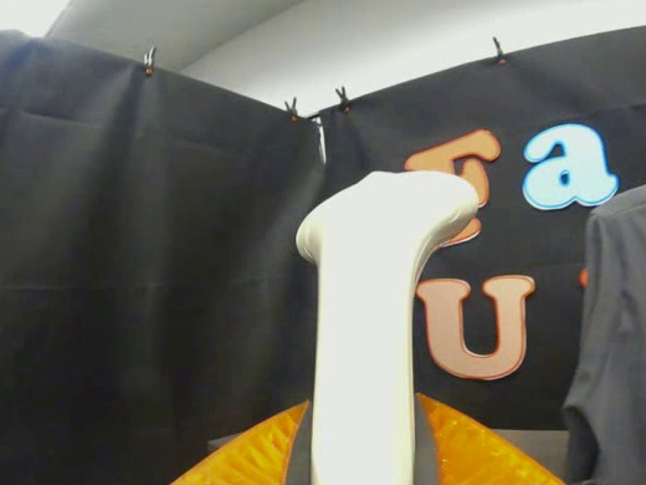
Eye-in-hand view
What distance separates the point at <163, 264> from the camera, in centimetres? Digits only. 85.1
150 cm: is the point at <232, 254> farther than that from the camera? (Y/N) N
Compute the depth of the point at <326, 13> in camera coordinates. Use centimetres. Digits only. 210.2
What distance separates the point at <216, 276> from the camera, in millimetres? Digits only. 962
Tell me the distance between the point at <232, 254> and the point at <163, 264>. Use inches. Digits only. 8.2
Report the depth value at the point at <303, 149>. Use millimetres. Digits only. 1322
